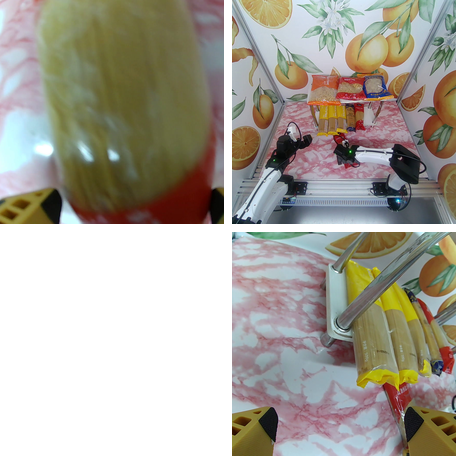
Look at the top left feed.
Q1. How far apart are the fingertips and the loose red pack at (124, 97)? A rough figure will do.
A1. 0.06 m

